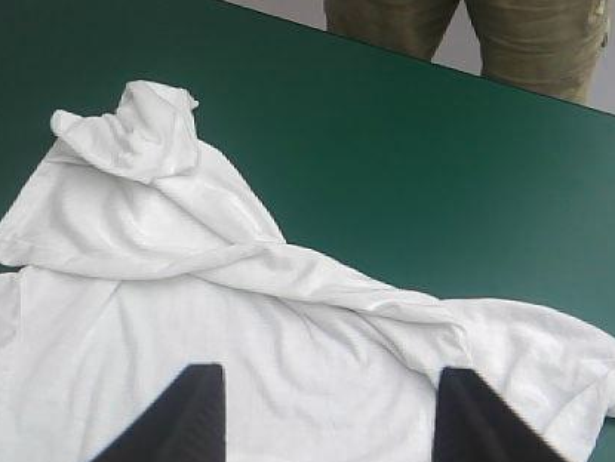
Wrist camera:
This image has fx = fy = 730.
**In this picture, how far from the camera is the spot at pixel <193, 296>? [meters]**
About 0.591 m

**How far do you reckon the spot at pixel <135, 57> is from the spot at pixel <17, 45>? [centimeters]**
About 13.6 cm

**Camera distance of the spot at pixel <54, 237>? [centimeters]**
About 63.2 cm

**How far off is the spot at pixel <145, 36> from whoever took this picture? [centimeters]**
About 80.5 cm

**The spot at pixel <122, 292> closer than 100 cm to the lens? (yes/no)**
Yes

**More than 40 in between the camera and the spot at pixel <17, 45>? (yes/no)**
No

